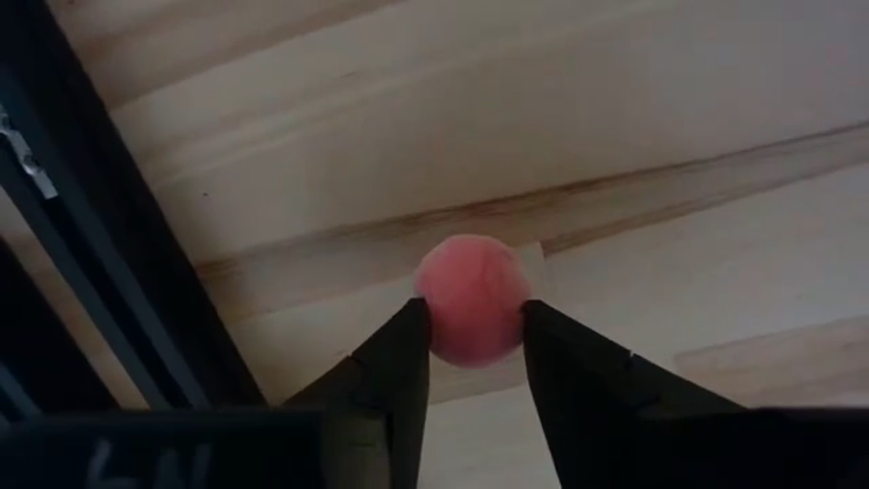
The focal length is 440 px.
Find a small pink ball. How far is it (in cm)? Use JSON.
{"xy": [471, 299], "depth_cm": 9.6}
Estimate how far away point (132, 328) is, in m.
0.121
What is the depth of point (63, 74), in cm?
10.7
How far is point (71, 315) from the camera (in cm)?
14.2
